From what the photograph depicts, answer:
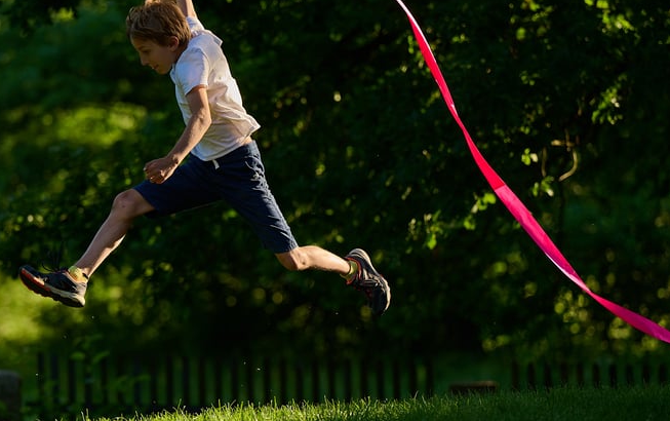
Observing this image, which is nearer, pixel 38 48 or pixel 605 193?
pixel 605 193

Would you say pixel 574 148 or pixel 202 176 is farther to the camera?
pixel 574 148

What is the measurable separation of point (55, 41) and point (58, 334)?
14.3 metres

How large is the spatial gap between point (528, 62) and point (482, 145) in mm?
960

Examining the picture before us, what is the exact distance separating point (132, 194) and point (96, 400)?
7844mm

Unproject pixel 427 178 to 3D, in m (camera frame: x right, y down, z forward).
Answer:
(0.72, -0.25, 18.00)

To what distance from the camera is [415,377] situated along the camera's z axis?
21005 millimetres

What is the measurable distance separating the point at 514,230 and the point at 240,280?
2364cm

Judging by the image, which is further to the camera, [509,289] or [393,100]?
[509,289]

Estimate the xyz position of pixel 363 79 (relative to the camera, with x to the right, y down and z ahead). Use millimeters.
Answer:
(263, -1196, 21147)

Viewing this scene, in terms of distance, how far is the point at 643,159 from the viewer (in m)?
22.7

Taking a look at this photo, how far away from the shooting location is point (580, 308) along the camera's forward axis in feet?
82.2

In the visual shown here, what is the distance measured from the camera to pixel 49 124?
40.3 meters

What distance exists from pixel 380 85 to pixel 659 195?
436 centimetres

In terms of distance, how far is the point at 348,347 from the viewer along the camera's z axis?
45769mm

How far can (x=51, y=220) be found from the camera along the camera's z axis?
20.8m

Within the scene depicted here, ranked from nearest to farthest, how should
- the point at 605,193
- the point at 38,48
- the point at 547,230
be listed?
the point at 547,230, the point at 605,193, the point at 38,48

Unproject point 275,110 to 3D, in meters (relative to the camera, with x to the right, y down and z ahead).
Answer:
(-0.55, -0.93, 21.51)

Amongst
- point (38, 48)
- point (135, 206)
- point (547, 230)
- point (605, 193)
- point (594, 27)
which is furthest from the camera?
point (38, 48)

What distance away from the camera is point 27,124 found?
39590mm

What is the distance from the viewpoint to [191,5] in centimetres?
1353

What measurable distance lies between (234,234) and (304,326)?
79.8 feet

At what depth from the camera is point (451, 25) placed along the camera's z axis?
17987 mm
